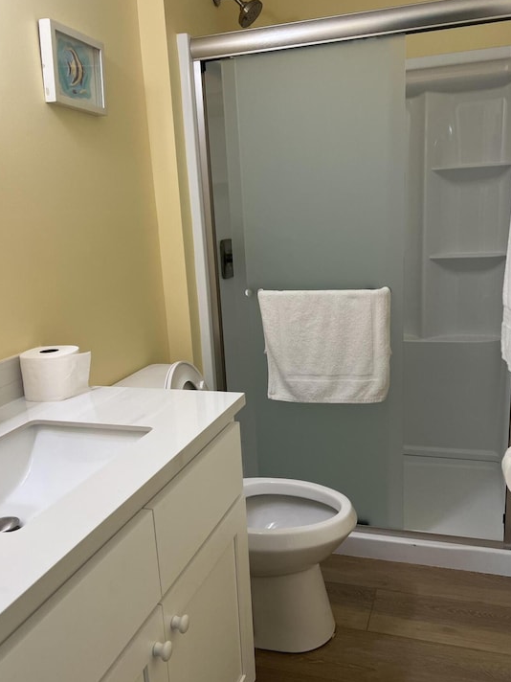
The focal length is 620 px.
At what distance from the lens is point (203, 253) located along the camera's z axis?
7.08 feet

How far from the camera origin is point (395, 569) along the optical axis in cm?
214

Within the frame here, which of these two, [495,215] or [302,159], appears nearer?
[302,159]

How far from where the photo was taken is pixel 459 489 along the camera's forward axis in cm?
257

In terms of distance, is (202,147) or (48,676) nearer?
(48,676)

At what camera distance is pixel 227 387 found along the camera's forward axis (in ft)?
7.60

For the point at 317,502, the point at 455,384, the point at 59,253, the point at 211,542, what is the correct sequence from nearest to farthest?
the point at 211,542, the point at 59,253, the point at 317,502, the point at 455,384

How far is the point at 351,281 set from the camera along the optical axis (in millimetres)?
2068

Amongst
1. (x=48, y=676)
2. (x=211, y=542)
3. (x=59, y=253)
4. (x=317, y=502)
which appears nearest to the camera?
(x=48, y=676)

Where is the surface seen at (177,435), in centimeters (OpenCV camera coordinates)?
(-15, 18, 116)

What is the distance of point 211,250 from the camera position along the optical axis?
218 centimetres

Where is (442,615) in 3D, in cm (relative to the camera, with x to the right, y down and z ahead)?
(58, 85, 189)

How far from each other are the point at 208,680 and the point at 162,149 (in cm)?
155

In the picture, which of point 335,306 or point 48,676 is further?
point 335,306

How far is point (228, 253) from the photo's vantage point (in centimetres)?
221

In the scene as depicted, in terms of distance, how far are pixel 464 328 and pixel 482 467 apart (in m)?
0.67

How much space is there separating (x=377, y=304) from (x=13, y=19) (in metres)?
1.28

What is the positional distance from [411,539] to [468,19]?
1672 millimetres

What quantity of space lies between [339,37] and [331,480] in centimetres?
149

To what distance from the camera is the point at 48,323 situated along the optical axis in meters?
1.54

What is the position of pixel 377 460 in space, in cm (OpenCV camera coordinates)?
(44, 43, 221)

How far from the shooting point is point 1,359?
4.54 ft

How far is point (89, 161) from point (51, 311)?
45 cm
